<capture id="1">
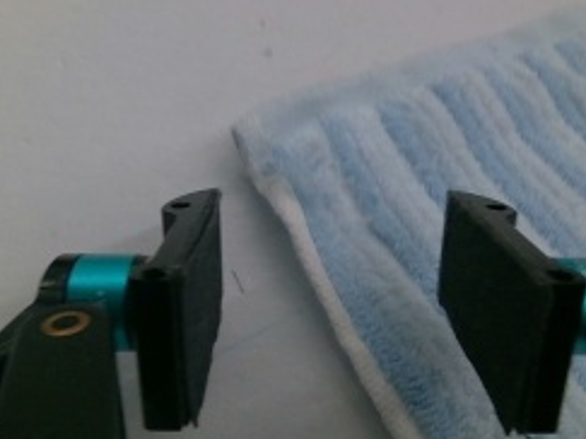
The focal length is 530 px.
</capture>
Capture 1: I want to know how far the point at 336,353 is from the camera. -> 0.111 meters
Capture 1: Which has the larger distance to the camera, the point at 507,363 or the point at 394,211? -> the point at 394,211
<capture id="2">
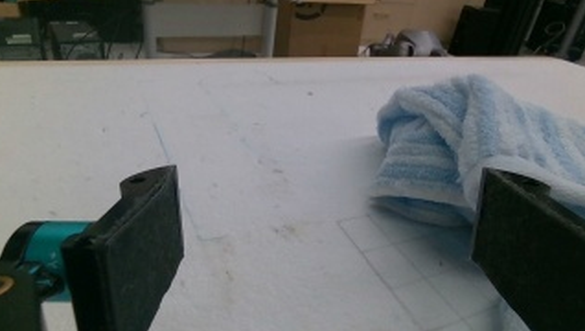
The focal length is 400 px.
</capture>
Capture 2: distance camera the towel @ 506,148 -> 0.181 meters
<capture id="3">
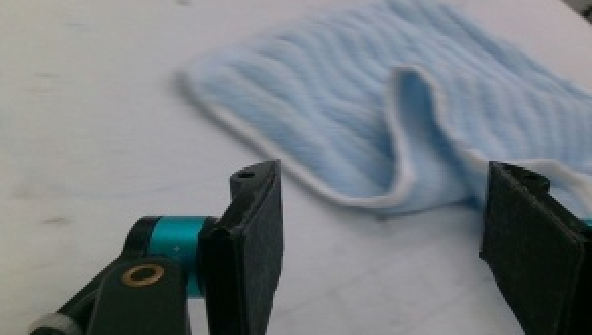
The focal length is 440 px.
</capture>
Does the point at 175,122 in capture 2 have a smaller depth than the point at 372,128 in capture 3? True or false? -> false
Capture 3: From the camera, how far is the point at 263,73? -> 0.214 meters
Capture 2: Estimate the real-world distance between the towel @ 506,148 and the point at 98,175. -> 0.209 meters
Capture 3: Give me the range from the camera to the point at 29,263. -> 0.128 meters
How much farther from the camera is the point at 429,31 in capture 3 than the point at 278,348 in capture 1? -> 0.205 meters
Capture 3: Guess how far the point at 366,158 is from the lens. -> 0.201 meters
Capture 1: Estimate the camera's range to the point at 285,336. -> 0.110 meters
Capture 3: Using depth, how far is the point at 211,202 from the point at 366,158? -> 0.077 meters
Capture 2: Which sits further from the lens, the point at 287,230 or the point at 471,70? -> the point at 471,70
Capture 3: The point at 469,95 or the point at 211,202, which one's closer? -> the point at 211,202
